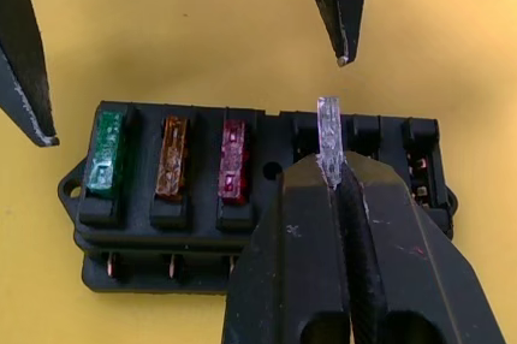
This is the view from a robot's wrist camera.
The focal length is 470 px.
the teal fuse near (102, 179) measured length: 0.022 m
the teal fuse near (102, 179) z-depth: 0.115 m
